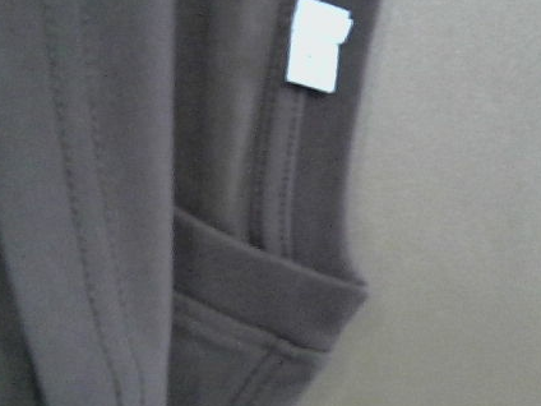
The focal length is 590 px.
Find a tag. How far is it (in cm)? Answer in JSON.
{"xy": [320, 26], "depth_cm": 13.4}
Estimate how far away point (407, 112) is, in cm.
14.7
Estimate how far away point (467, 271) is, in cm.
15.8
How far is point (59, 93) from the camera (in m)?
0.123
